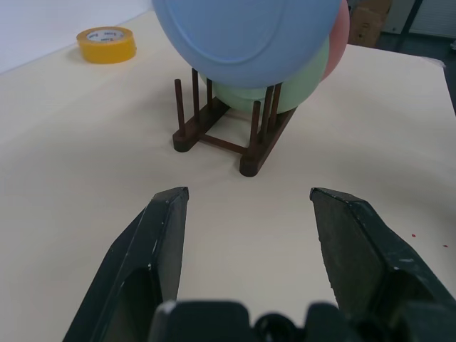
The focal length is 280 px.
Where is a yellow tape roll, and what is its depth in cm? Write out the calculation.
Position in the image: (107, 44)
Endpoints: (80, 47), (134, 43)
Size in pixels = sqrt((134 - 80)^2 + (47 - 43)^2) = 54 px
Actual size ≈ 10.0 cm
Distance from the camera = focal length * actual size / size in pixels = 280 * 10.0 / 54 = 51.9 cm
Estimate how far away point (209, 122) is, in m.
0.388
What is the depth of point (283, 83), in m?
0.332
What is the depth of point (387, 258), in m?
0.063
